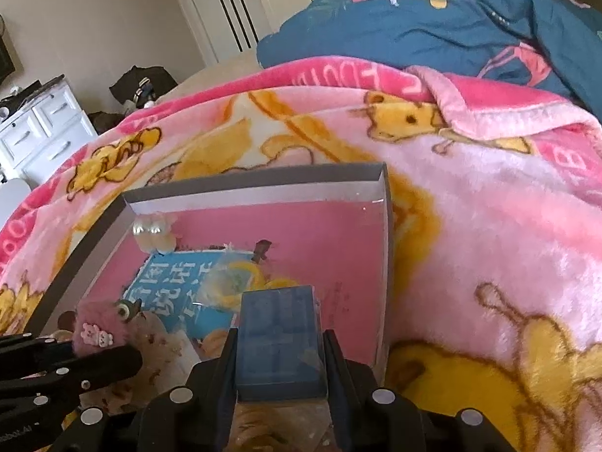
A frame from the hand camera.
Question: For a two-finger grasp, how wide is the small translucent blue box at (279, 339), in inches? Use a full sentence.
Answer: Width-wise, the small translucent blue box at (279, 339) comes in at 1.2 in.

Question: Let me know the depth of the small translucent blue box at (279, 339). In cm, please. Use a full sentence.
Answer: The camera sees the small translucent blue box at (279, 339) at a depth of 10.3 cm.

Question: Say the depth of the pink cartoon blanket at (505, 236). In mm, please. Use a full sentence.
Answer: From the lens, the pink cartoon blanket at (505, 236) is about 178 mm away.

